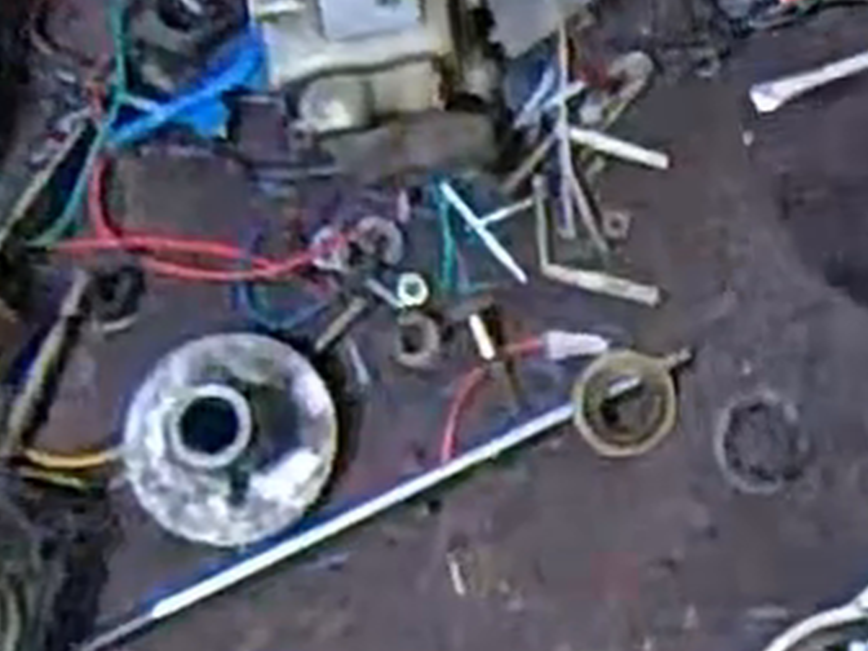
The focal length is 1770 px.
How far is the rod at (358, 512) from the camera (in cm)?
51.1
